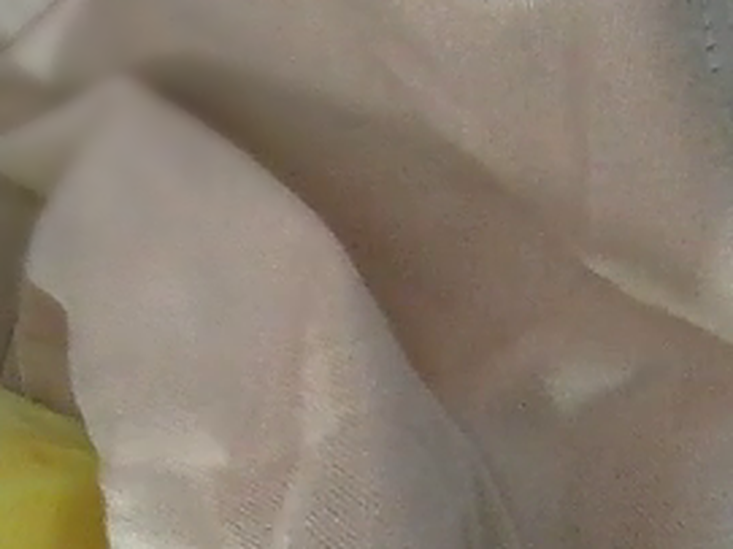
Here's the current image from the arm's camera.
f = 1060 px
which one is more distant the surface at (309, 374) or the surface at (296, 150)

The surface at (296, 150)

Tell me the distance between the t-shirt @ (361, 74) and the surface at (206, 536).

Around 2.1 inches

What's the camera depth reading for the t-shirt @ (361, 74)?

Around 4.7 inches

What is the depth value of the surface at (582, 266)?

Around 4.4 inches

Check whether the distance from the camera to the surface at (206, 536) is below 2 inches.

No

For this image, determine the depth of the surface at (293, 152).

Around 5.0 inches

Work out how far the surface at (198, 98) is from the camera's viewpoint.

Around 5.1 inches

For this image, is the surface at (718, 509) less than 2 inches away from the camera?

No

